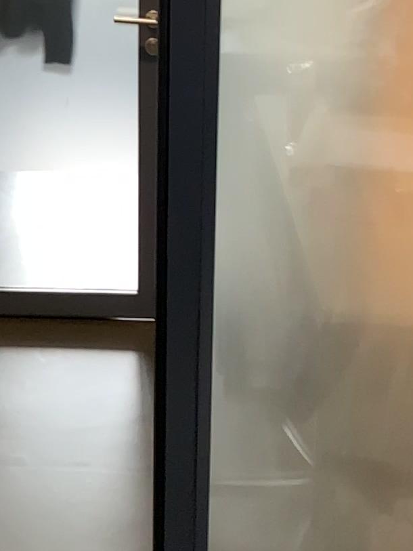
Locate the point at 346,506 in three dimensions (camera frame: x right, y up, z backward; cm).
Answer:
(20, -34, -170)

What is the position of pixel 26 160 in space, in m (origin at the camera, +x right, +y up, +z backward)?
(-0.58, 0.36, -3.43)

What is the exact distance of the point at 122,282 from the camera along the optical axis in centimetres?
368

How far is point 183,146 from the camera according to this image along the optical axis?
56.2 inches

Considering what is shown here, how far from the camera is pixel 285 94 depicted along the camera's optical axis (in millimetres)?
1465

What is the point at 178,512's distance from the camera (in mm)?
1669

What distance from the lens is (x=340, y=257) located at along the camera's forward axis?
218 cm

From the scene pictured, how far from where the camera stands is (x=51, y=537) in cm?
259

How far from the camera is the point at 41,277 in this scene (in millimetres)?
3805

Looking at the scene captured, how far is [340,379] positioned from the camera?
64.2 inches

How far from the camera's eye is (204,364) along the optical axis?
161 cm
